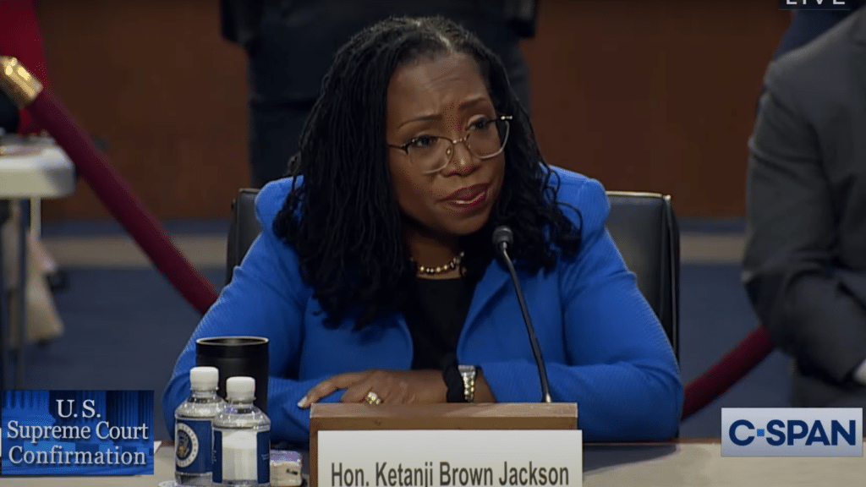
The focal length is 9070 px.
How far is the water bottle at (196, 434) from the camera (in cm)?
985.6
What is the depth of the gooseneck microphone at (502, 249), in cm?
1009.8
